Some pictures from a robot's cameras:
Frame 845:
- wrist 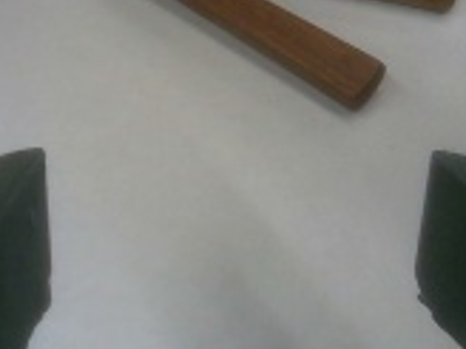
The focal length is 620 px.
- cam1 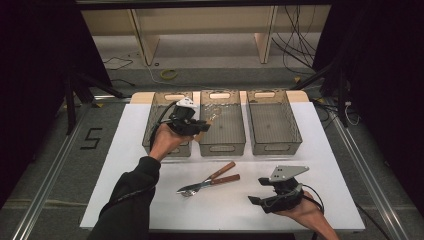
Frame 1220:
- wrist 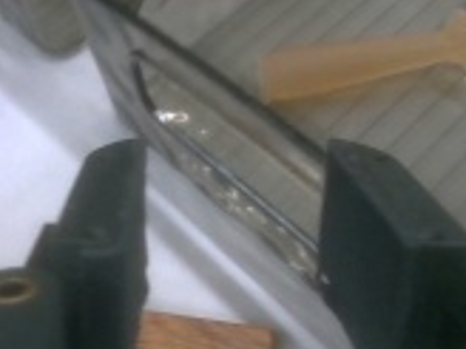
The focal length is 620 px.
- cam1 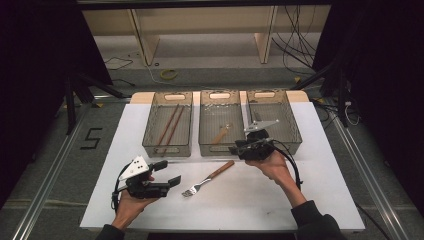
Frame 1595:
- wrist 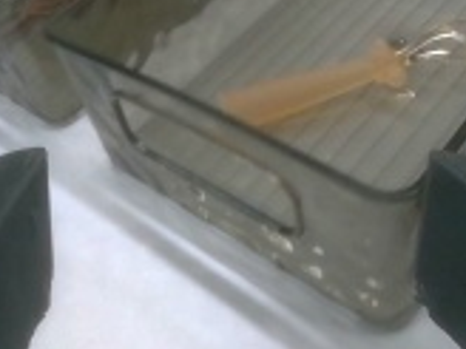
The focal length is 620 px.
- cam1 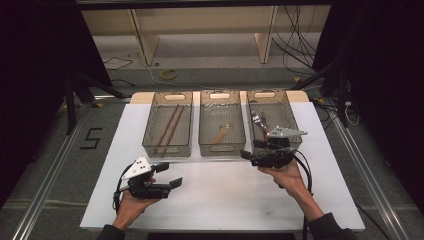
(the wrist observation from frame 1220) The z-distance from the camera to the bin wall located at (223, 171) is 0.186 meters.
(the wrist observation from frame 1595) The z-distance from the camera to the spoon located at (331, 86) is 0.271 meters.
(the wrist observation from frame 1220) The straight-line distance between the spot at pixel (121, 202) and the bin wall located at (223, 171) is 0.103 meters.
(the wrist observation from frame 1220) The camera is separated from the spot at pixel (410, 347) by 0.079 meters.
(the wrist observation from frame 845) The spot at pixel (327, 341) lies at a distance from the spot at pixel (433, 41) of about 0.105 meters.
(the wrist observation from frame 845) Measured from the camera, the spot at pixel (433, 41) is 0.204 meters away.
